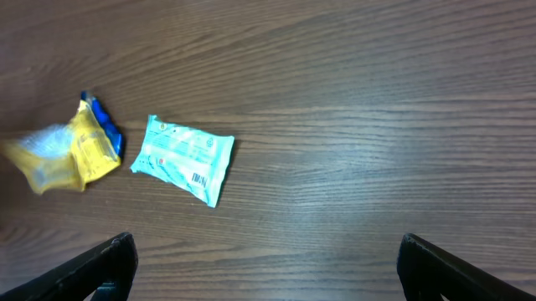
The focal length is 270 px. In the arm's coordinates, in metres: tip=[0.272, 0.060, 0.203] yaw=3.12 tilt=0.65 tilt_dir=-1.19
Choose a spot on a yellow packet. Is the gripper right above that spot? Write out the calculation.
Yellow packet: pixel (64, 155)
Where the gripper would land: (322, 211)
Gap right in the picture ~ -0.378 m
Gap up in the picture ~ 0.073 m
Picture right, in the arm's axes = (cos(yaw), sin(yaw)) = (cos(3.12), sin(3.12)) = (-1.000, 0.022)
Picture up, in the arm's axes = (-sin(yaw), cos(yaw)) = (-0.022, -1.000)
Move = gap right * picture right + gap up * picture up = -0.378 * (-1.000, 0.022) + 0.073 * (-0.022, -1.000) = (0.376, -0.081) m
Goal = tip + move = (0.272, 0.060) + (0.376, -0.081) = (0.648, -0.021) m
Distance to move = sqrt(0.376**2 + (-0.081)**2) = 0.385 m
Lined up (within 0.02 m)? 0.385 >= 0.02, so no
